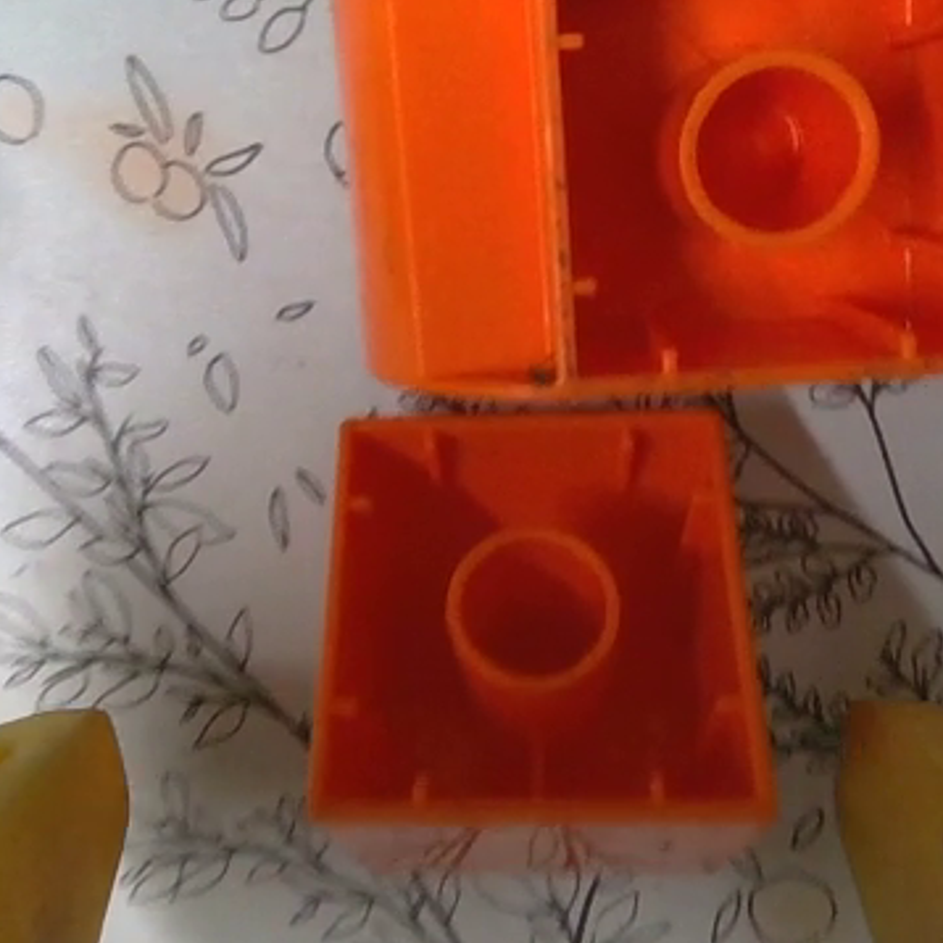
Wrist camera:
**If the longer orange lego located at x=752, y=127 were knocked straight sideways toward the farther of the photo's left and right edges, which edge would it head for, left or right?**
Left

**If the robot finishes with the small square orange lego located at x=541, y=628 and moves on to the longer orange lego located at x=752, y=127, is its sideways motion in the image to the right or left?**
Right

